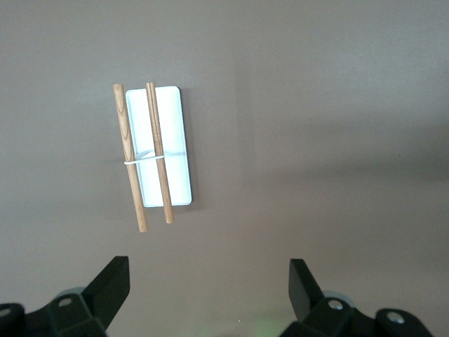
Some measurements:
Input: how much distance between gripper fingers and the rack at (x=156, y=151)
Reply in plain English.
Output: Right now, the rack at (x=156, y=151) is 31.9cm from the gripper tips.
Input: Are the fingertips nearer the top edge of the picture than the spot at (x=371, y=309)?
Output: Yes.
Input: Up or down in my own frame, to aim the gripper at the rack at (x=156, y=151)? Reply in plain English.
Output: In the gripper's frame, pointing straight at the rack at (x=156, y=151) requires the gripper to move up.
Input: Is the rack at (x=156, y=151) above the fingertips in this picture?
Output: Yes.
